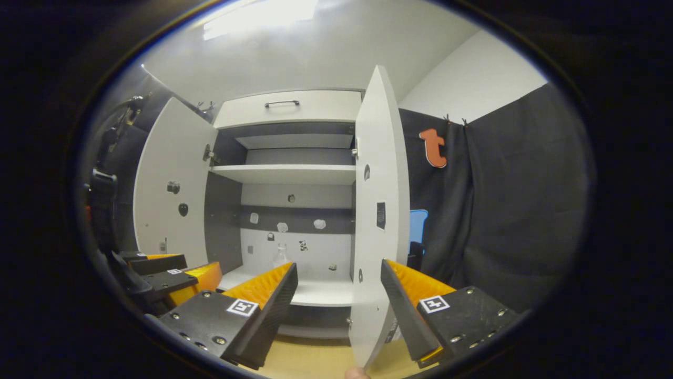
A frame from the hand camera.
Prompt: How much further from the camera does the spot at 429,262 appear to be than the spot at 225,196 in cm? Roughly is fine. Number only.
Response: 20

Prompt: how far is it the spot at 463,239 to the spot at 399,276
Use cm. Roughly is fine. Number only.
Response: 97

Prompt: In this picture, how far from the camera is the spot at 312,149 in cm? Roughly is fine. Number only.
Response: 73

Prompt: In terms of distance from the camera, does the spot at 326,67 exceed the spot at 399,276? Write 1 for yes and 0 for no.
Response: 1

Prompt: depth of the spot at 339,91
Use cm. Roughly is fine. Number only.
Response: 48

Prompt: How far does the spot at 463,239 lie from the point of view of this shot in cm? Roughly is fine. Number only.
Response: 75

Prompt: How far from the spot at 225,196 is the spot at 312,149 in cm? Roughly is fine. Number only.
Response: 44

